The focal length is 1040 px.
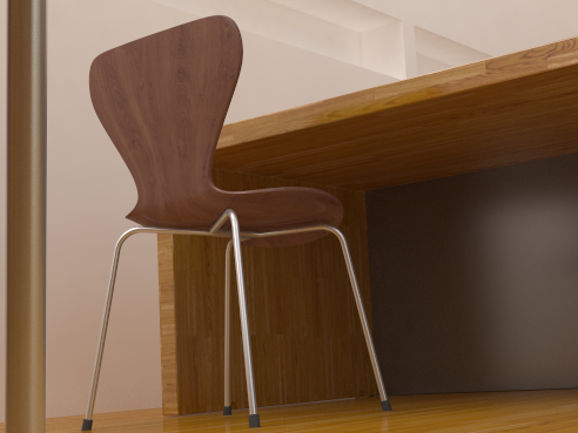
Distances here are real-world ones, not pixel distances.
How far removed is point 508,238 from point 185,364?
0.87 m

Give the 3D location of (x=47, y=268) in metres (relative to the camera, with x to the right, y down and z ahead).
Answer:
(-0.63, 0.13, 2.76)

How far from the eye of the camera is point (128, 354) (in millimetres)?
2924

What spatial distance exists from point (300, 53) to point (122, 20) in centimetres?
81

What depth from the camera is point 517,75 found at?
1.77 metres

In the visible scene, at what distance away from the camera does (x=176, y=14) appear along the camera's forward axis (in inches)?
128

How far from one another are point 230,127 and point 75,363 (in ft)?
3.02

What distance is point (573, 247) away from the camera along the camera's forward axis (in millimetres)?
2457

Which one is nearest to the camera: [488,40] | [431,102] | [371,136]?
[431,102]

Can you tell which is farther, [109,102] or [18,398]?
[109,102]

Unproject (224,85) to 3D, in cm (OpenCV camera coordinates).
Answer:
(-11, -22, 177)

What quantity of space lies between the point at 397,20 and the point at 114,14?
154 centimetres

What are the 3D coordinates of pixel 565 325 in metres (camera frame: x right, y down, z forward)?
(0.66, 0.26, 2.46)

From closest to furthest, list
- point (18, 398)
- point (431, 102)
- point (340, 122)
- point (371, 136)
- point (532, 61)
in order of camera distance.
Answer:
1. point (18, 398)
2. point (532, 61)
3. point (431, 102)
4. point (340, 122)
5. point (371, 136)

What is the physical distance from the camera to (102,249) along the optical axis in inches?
114

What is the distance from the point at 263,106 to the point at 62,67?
32.1 inches

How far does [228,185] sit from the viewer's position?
2.47 metres

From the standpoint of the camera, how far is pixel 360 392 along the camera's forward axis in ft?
9.00

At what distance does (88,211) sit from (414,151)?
0.99m

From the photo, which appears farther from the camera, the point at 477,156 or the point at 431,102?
the point at 477,156

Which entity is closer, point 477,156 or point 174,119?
point 174,119

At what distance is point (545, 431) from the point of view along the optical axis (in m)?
1.17

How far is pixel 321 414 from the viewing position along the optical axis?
1.92 meters
